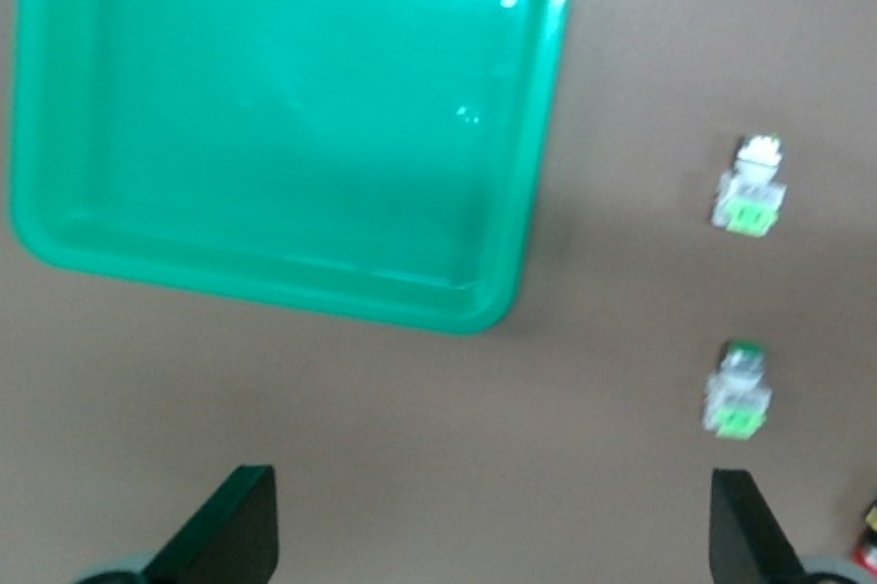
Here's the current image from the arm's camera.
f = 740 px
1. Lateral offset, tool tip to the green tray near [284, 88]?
16.3 cm to the left
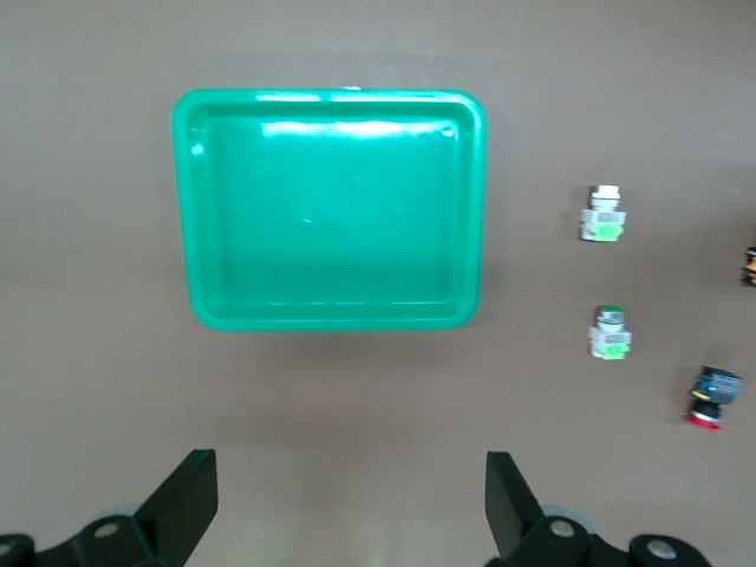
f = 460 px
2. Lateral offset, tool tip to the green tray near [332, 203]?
4.7 cm to the left
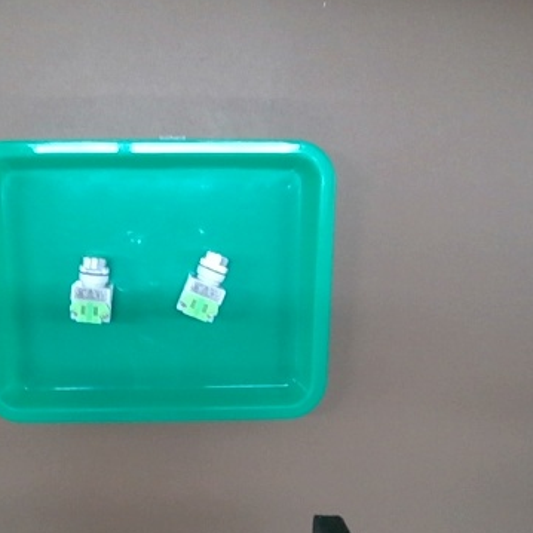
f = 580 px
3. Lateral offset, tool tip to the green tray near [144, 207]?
2.5 cm to the left
